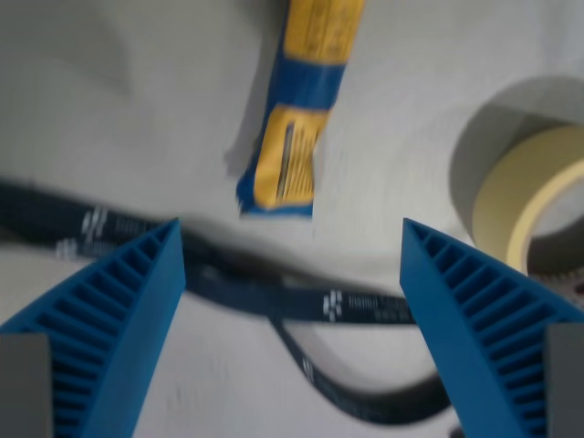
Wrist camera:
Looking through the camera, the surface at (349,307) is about 309 mm away.
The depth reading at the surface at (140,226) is 296 mm.
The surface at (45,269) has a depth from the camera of 307 mm.
